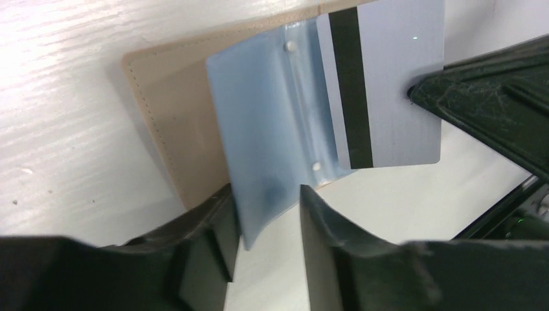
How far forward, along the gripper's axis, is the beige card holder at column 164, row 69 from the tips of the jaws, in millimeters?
25 millimeters
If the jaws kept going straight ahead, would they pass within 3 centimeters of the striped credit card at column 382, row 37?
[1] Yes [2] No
2
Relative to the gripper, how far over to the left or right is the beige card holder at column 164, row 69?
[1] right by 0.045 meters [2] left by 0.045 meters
2
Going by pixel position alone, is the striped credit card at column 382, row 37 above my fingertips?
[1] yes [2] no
1
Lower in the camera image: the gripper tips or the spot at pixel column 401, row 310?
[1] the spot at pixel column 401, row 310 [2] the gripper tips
1
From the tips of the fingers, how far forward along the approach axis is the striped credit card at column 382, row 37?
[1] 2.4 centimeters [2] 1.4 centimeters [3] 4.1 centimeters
3
